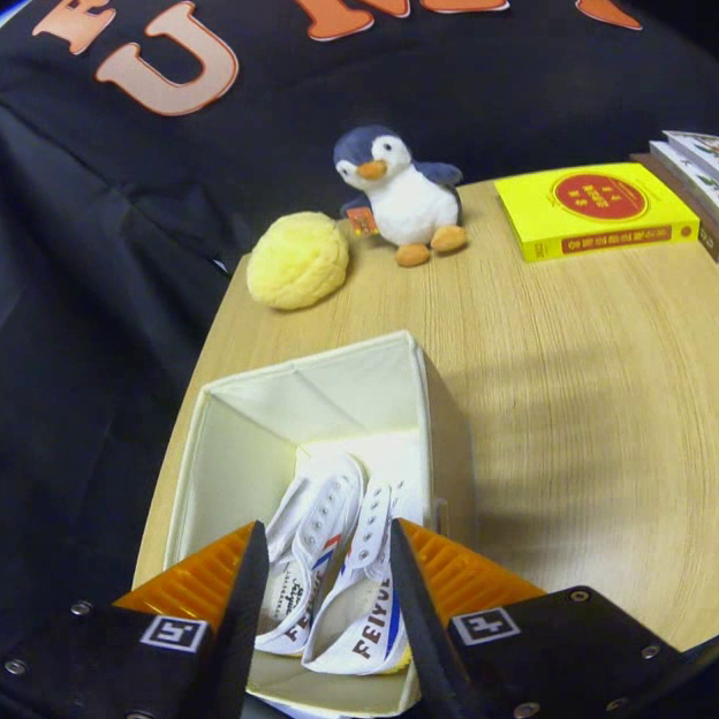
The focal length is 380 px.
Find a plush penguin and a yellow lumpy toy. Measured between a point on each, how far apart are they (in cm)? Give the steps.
Plush penguin: at (414, 202), depth ≈ 43.6 cm
Yellow lumpy toy: at (301, 254), depth ≈ 49.1 cm
Difference across the image ≈ 16.4 cm
Depth difference = 49.1 - 43.6 = 5.5 cm
Total distance = sqrt(difference across the image^2 + depth difference^2) = sqrt(16.4^2 + 5.5^2) = 17.3 cm
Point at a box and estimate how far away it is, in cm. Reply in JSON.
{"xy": [357, 398], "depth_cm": 31.7}
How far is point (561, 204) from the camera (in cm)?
37.4
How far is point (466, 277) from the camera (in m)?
0.446
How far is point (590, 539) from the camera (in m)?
0.225
